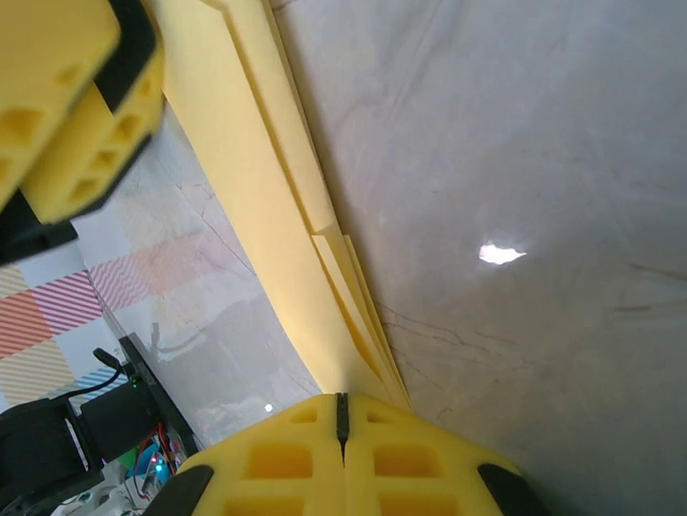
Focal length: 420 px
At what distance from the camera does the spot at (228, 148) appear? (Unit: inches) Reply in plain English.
Looking through the camera, the spot at (228, 148) is about 3.6 in away.
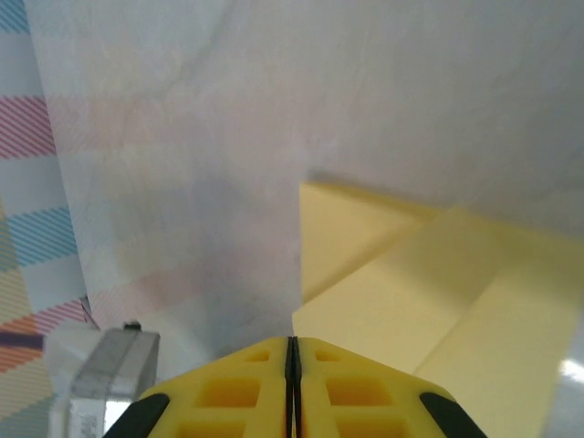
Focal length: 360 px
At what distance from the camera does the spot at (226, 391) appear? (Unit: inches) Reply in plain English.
Looking through the camera, the spot at (226, 391) is about 2.8 in away.
